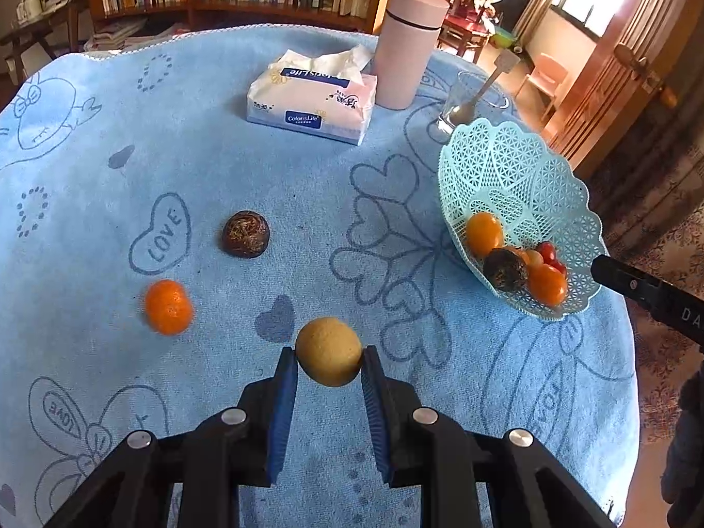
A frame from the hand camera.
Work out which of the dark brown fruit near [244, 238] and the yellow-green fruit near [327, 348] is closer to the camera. The yellow-green fruit, it seems.
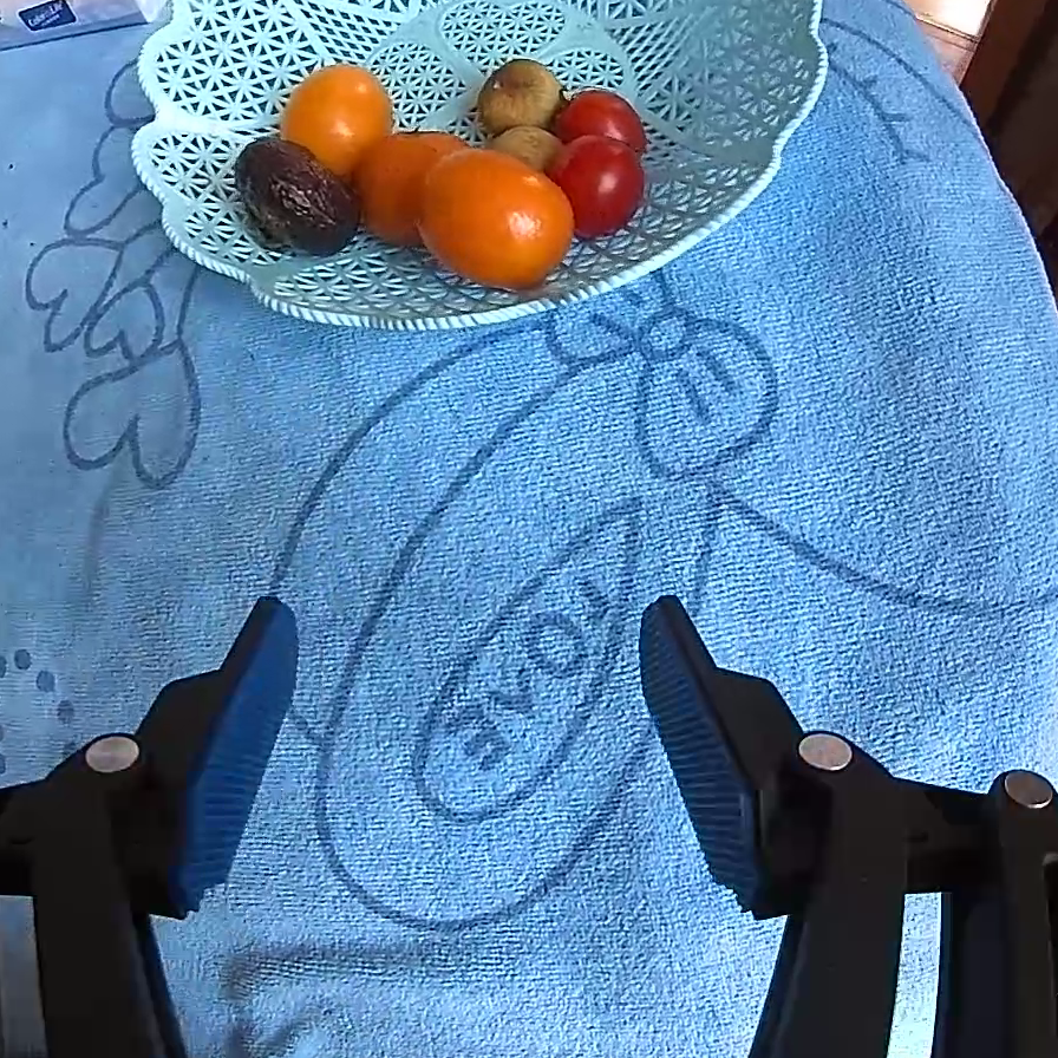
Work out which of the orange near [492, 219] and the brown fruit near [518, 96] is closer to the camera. The orange, it seems.
